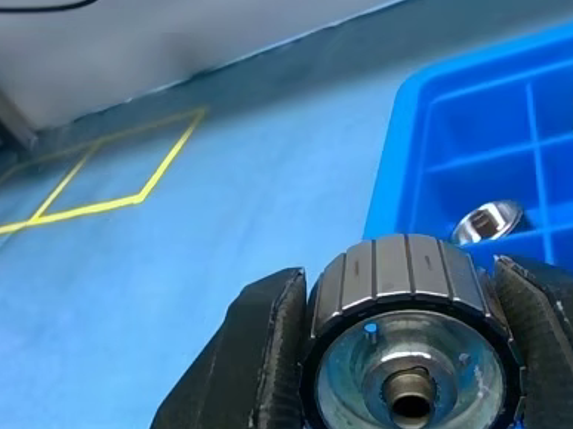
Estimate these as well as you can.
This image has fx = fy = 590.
Input: The spot at pixel [393, 144] to the metal roller at [409, 380], how far?
Output: 182 mm
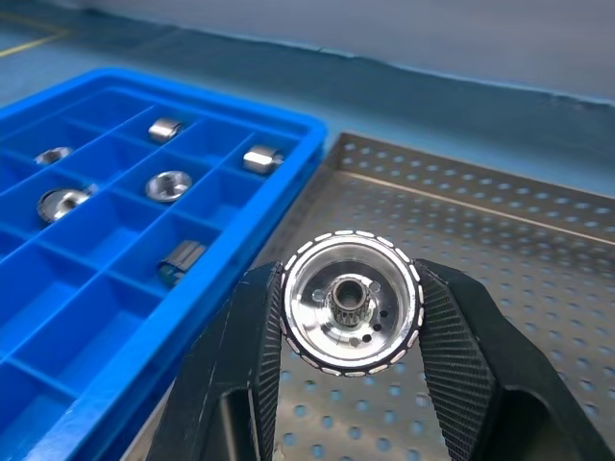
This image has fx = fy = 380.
Input: The roller at [351, 313] to the spot at pixel [114, 162], how far?
Output: 292 mm
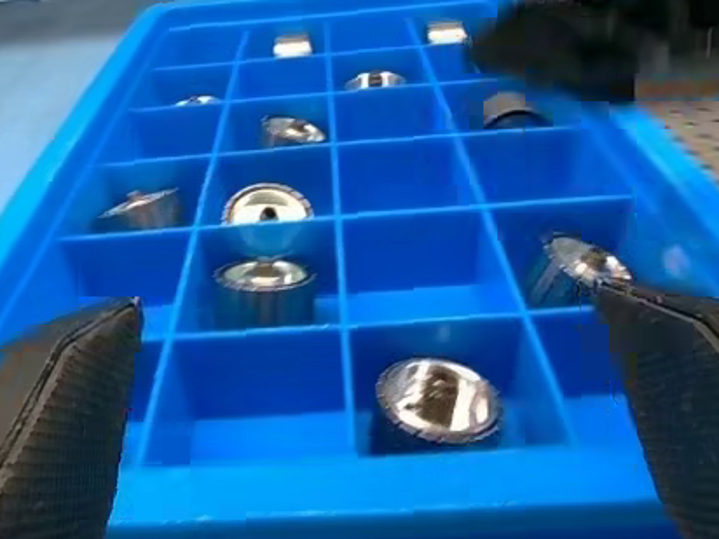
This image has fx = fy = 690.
Input: The spot at pixel [239, 23] to the spot at pixel [238, 157], how far?
Output: 165 mm
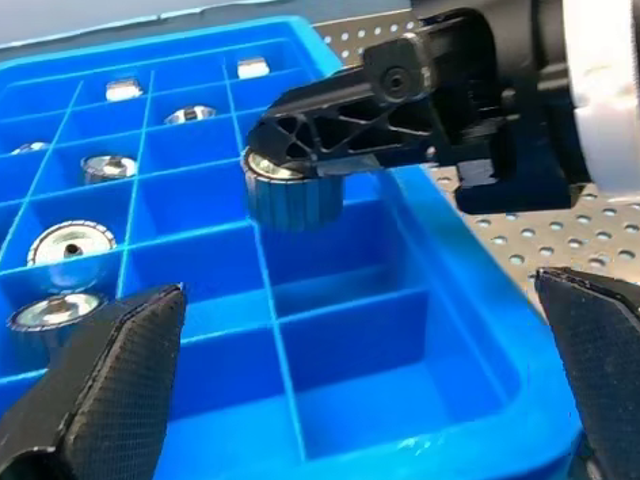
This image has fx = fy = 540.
Input: The spot at pixel [101, 410] to the spot at pixel [12, 224], how far?
Output: 210 mm
